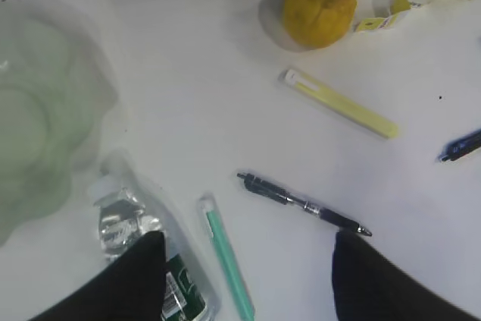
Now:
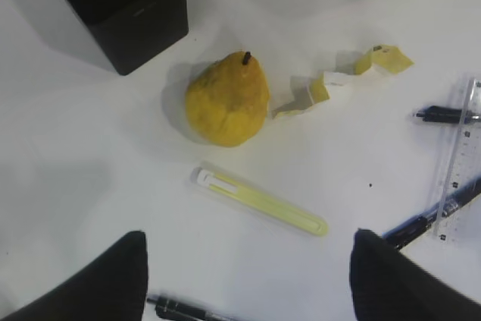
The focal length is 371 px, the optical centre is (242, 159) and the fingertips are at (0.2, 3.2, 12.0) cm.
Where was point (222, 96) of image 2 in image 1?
out of view
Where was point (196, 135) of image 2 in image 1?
[288, 38]
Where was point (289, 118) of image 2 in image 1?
[369, 33]
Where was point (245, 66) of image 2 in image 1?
out of view
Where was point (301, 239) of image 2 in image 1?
[372, 139]
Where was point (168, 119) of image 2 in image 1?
[263, 28]
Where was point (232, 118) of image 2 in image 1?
[325, 15]
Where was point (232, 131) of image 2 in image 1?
[322, 27]
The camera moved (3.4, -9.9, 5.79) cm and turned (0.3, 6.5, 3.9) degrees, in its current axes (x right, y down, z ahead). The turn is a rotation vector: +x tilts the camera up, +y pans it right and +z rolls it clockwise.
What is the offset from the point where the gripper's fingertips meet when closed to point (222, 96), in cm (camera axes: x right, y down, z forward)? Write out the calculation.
Same point in image 1: out of view, so can't triangulate
Depth ≈ 27.3 cm
Right of the camera = (x - centre x) · depth / focal length = (222 - 242) · 27.3 / 371 = -1.5 cm
Down from the camera = (y - centre y) · depth / focal length = (96 - 159) · 27.3 / 371 = -4.6 cm
Offset = (right, down, depth) - fingertips = (-1.5, -4.6, 27.3) - (0.2, 3.2, 12.0) = (-1.7, -7.8, 15.3) cm
Between the fingers? no
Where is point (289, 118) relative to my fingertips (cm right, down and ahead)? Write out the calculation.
Same point in image 1: (369, 33)
Lens distortion: small
Corrected for the turn = (369, 33) rotated by (-0.3, -6.5, -3.9) degrees = (315, 32)
Parallax in y = 32 - 118 = -86 px
Pixels from centre = 32 - 159 = -127 px
Depth = (focal length · move down - pixels from centre · move ahead) / parallax = (371 · (-9.9) - (-127) · 5.79) / (-86) = (-3672.9 - (-735.33)) / (-86) = -2937.57 / (-86) = 34.2 cm
Right of the camera = (x - centre x) · depth / focal length = (289 - 242) · 34.2 / 371 = 4.3 cm
Down from the camera = (y - centre y) · depth / focal length = (118 - 159) · 34.2 / 371 = -3.8 cm
Offset = (right, down, depth) - fingertips = (4.3, -3.8, 34.2) - (0.2, 3.2, 12.0) = (4.1, -7.0, 22.2) cm
Between the fingers? no
